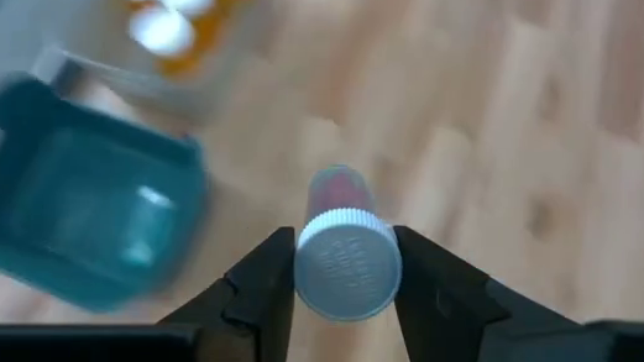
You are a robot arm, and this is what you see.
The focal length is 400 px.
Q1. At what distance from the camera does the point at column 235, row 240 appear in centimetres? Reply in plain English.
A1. I'd say 35 cm.

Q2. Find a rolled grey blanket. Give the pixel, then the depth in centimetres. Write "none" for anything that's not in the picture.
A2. none

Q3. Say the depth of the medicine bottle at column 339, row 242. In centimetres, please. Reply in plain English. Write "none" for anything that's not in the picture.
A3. It's 9 cm away.

